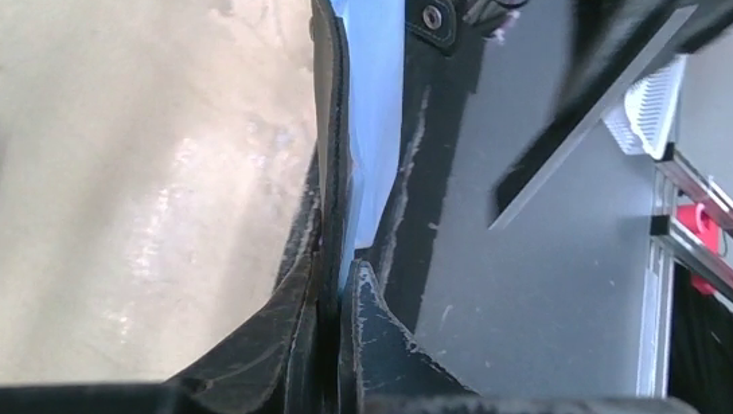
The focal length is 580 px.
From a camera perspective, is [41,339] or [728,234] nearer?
[41,339]

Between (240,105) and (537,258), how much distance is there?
35.9 centimetres

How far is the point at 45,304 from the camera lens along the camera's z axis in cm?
31.0

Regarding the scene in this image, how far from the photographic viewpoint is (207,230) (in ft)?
1.233

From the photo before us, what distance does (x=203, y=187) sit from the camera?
14.81 inches

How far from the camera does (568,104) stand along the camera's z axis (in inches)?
7.50

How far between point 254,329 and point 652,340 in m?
0.784

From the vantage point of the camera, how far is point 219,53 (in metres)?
0.392

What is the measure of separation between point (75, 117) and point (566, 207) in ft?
1.684

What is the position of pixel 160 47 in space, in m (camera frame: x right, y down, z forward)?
(-0.132, -0.102, 0.363)

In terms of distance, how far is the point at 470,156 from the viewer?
0.549 metres

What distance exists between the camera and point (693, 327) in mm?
924

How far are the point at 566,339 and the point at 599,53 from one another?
1.651ft

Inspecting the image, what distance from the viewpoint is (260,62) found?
1.353ft

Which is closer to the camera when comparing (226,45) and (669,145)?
(226,45)

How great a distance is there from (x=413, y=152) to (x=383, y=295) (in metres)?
0.125

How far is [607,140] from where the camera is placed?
28.89 inches

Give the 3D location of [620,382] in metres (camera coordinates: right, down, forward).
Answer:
(0.302, 0.208, 0.695)

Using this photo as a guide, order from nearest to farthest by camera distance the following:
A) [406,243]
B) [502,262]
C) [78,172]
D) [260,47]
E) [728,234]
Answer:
1. [78,172]
2. [260,47]
3. [406,243]
4. [502,262]
5. [728,234]

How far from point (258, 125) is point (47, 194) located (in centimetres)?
14.5

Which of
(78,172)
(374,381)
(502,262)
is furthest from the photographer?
(502,262)

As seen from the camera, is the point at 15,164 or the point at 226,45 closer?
the point at 15,164

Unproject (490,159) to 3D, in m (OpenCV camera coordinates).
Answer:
(0.122, -0.047, 0.568)
